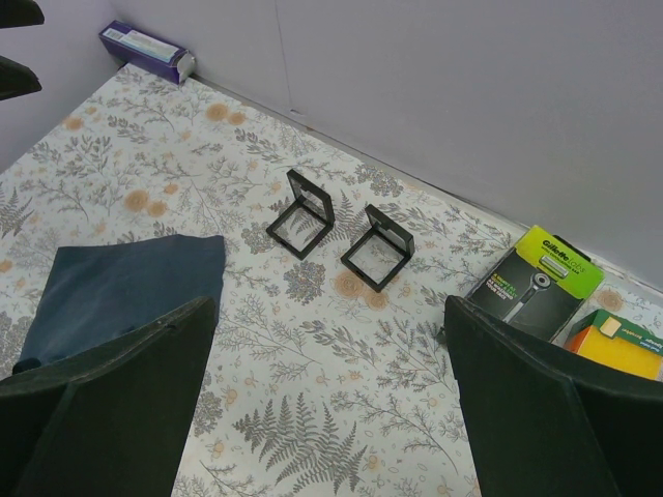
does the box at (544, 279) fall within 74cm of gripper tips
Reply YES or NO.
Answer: YES
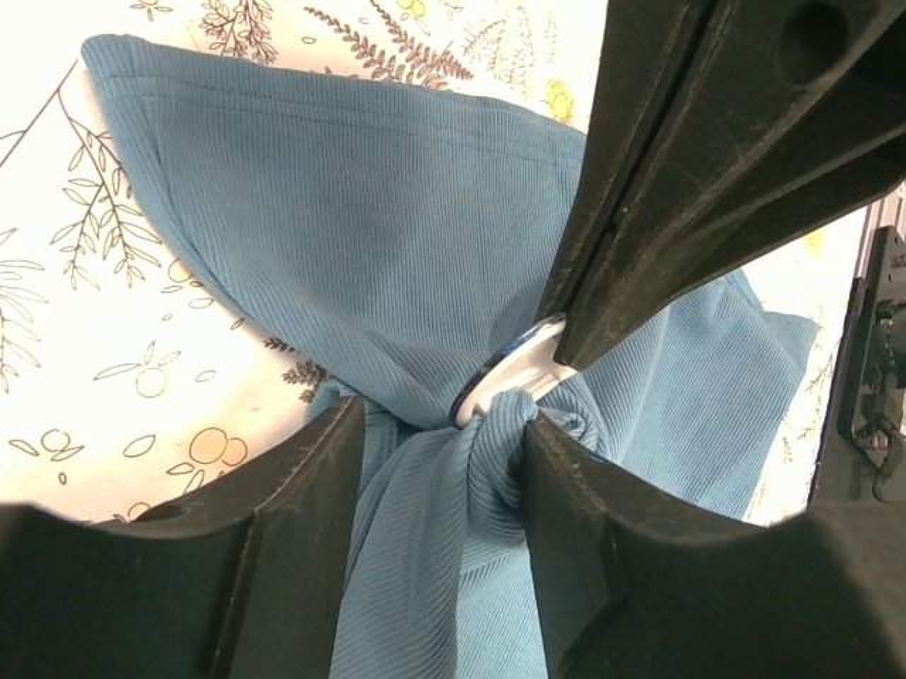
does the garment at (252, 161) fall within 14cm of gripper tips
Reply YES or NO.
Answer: YES
